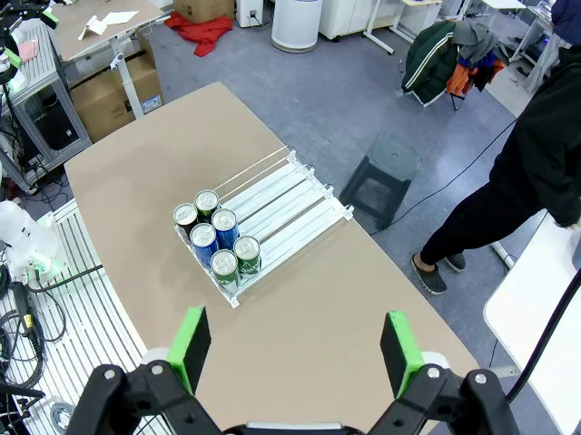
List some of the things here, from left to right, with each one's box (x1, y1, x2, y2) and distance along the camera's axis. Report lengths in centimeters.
- white table: [54, 0, 163, 118]; 140.9 cm
- cardboard box: [71, 53, 162, 142]; 169.2 cm
- white paper sheet: [102, 11, 139, 25]; 136.5 cm
- red cloth: [165, 12, 232, 57]; 247.0 cm
- white can rack: [174, 150, 353, 308]; 82.8 cm
- blue soda can: [190, 223, 218, 267]; 62.5 cm
- green soda can: [194, 189, 221, 224]; 68.2 cm
- green soda can: [211, 249, 240, 295]; 60.5 cm
- blue soda can: [212, 208, 240, 250]; 64.5 cm
- green soda can: [233, 236, 261, 275]; 62.3 cm
- gray plastic stool: [340, 133, 420, 230]; 152.7 cm
- dark green jacket: [402, 21, 458, 107]; 190.3 cm
- black shoe: [411, 256, 447, 295]; 166.9 cm
- black shoe: [445, 254, 466, 273]; 174.8 cm
- white table: [484, 214, 581, 435]; 75.4 cm

